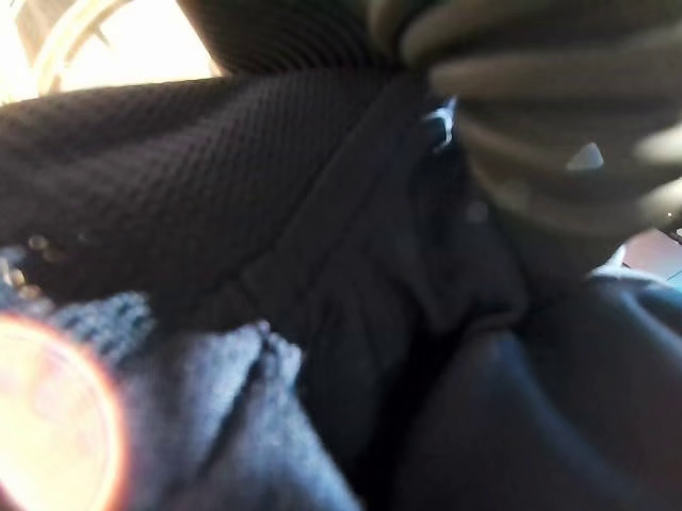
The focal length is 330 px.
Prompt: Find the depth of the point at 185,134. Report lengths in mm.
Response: 61 millimetres.

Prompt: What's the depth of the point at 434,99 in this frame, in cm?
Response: 7.0 centimetres.

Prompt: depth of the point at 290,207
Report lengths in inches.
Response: 2.5 inches.

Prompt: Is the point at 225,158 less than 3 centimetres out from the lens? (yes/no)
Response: No.

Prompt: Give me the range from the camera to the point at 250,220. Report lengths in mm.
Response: 62 millimetres.

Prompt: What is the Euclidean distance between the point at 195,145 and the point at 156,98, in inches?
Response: 0.4 inches.

